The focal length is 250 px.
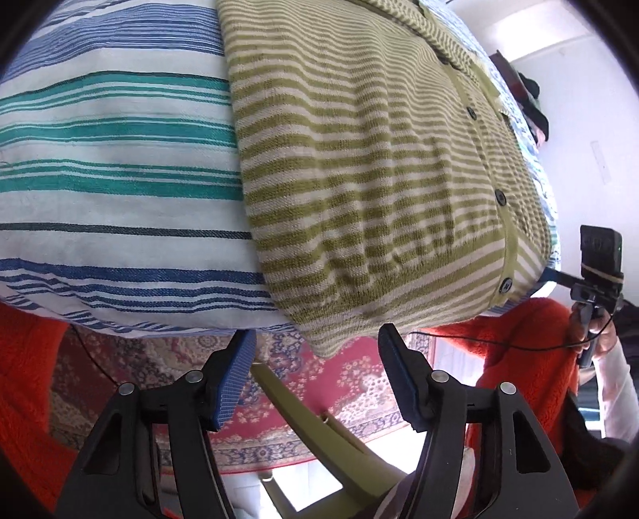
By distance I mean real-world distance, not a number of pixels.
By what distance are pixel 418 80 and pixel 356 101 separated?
8.1 cm

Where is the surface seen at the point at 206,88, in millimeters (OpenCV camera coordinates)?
(-37, -59, 61)

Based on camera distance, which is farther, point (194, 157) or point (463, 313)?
point (463, 313)

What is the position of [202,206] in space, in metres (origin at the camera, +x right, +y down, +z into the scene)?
(-0.035, -0.017, 0.068)

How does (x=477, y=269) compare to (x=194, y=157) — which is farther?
(x=477, y=269)

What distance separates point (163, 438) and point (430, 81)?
73.1cm

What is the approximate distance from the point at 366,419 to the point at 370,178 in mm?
732

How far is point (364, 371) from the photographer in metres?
0.617

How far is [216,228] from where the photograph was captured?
0.232 ft

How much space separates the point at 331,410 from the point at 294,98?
66.0 centimetres

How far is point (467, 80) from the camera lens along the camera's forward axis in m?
0.179

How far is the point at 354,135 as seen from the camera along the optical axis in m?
0.083

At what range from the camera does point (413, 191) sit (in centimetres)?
9.3

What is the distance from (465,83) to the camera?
17.3 centimetres

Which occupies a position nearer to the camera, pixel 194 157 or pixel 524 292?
pixel 194 157

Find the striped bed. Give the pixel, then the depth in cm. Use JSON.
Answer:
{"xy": [112, 180], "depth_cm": 5.2}

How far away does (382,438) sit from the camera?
62.2 centimetres

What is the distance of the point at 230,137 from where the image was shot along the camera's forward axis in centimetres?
6.8
